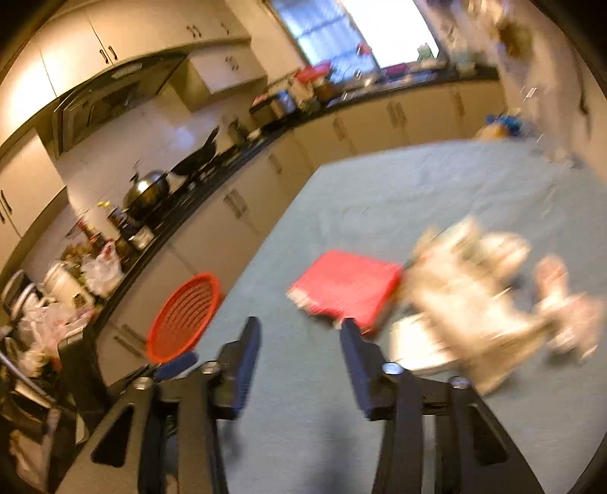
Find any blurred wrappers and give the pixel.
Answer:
(481, 285)
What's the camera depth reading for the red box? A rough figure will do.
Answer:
Around 0.24 meters.
